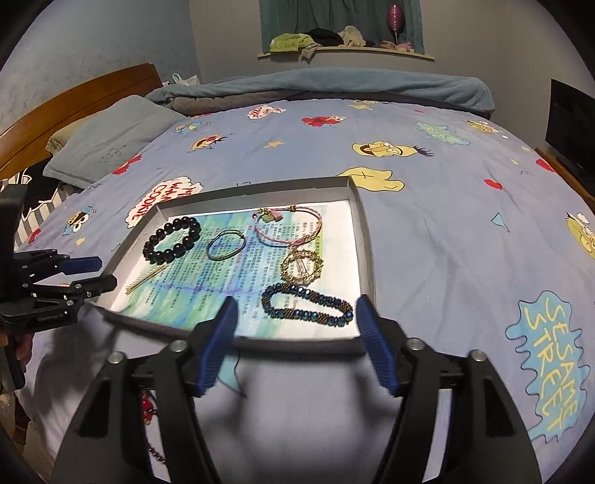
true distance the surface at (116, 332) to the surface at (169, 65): 217.8 cm.
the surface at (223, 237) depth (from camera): 26.5 cm.
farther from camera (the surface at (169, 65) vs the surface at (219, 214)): The surface at (169, 65).
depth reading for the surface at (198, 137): 65.0 cm.
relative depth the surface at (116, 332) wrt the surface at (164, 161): -36.4 cm.
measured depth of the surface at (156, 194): 38.7 cm.
